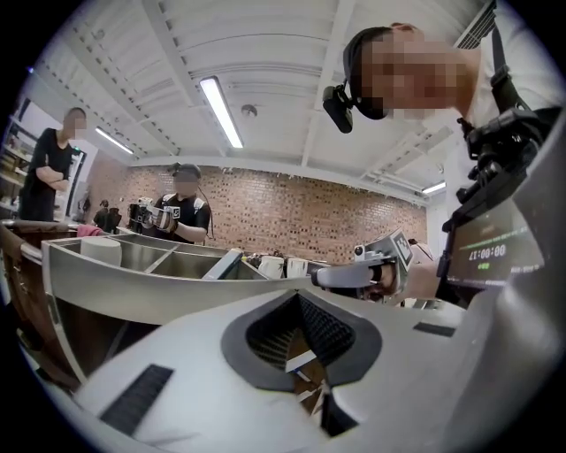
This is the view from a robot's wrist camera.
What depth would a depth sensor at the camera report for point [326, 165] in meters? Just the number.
2.72
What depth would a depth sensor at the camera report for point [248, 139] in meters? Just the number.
2.24
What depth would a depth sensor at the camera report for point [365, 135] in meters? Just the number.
1.73
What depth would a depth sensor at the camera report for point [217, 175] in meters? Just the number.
2.58
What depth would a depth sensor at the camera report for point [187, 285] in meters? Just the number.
0.15
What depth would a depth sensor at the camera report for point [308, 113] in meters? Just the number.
1.57
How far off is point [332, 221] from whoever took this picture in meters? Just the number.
2.55
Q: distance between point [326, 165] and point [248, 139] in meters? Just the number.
1.68
